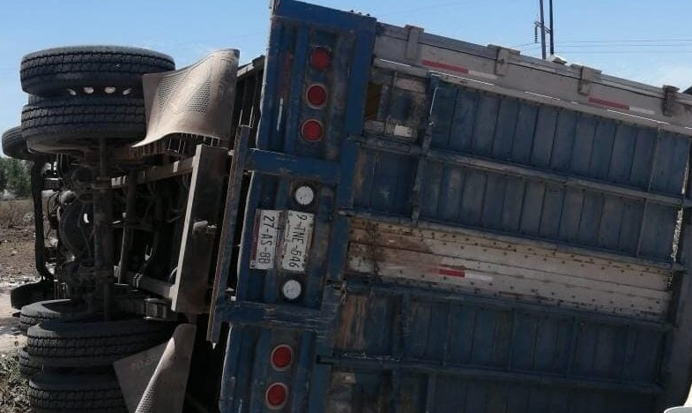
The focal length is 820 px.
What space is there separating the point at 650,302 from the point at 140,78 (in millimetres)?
3953

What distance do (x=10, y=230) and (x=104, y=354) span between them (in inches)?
794

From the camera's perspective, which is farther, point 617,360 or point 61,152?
point 61,152

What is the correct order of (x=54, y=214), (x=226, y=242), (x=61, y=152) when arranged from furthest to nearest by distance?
(x=54, y=214)
(x=61, y=152)
(x=226, y=242)

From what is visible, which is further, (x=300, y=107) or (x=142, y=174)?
(x=142, y=174)

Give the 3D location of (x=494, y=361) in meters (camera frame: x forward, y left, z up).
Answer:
(5.06, -0.92, -0.96)

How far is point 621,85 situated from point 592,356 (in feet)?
5.79

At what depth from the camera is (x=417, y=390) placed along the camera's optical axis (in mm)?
4910

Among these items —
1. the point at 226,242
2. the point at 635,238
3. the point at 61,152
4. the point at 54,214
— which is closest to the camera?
the point at 226,242

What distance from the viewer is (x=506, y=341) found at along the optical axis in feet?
16.7

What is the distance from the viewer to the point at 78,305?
687cm

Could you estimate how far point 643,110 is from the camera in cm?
532

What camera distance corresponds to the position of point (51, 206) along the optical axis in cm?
893

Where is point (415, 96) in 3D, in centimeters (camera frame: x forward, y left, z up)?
(481, -41, 64)

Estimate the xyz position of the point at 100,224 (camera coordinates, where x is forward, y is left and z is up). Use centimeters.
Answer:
(660, 195, -14)

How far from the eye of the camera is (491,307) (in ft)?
16.4

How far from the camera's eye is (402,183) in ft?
15.7

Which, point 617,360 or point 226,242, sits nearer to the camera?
point 226,242

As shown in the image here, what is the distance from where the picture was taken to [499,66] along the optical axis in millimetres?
4931

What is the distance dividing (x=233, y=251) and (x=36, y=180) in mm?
4928

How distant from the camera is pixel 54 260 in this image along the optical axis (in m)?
9.50

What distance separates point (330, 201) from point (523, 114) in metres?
1.34

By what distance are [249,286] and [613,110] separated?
2558mm
